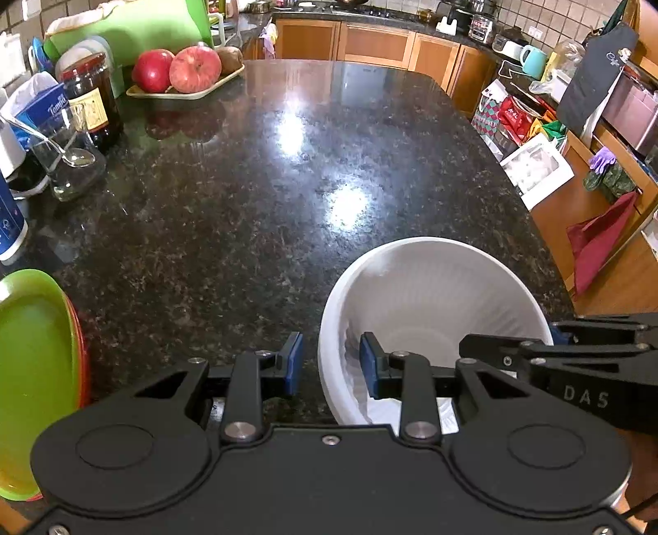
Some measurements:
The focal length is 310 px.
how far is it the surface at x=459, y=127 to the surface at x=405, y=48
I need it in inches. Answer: They're about 89.1 inches apart.
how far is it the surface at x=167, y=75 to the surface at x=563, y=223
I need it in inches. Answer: They're about 66.9 inches apart.
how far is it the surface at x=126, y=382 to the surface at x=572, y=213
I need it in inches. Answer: They're about 67.4 inches apart.
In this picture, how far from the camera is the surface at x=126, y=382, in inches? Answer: I'd say 6.4 inches.
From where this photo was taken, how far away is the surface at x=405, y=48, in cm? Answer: I'd say 196.9 centimeters.
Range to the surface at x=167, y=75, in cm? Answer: I'd estimate 35.6 centimeters.
